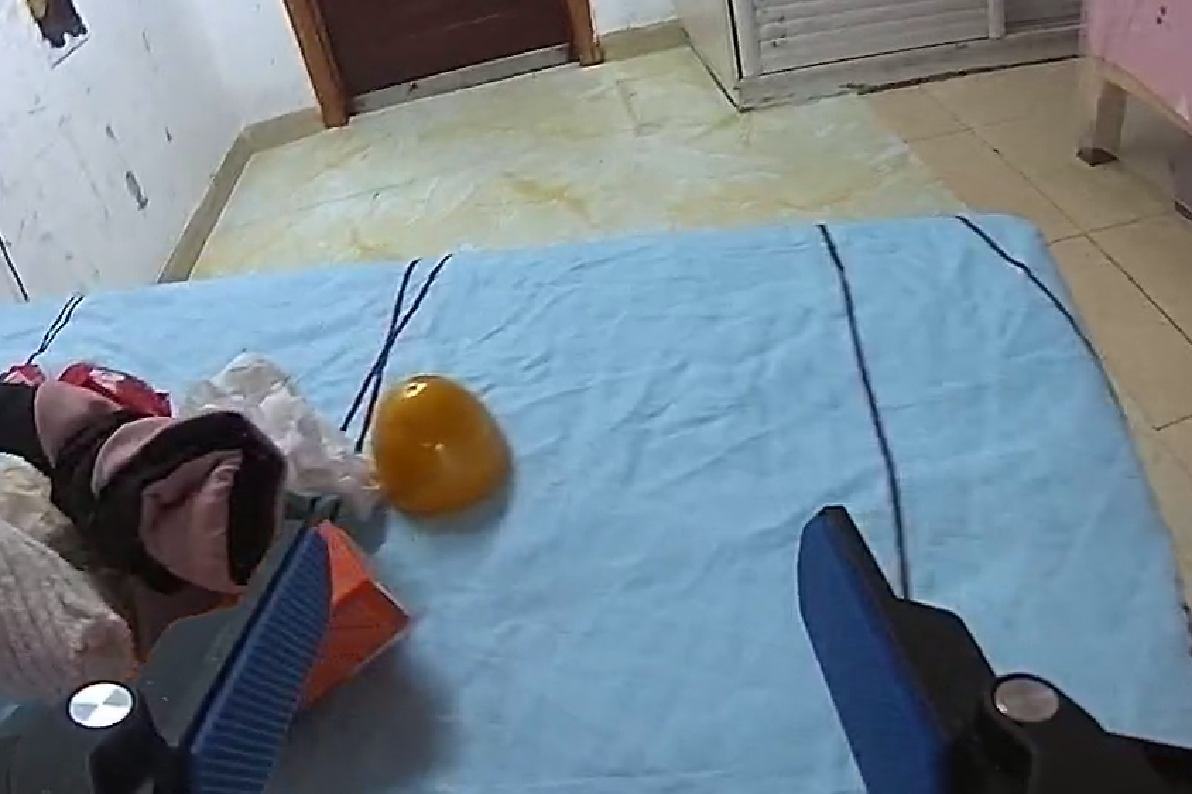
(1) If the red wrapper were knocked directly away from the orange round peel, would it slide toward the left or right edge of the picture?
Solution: left
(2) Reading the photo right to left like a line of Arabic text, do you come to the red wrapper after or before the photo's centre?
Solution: after
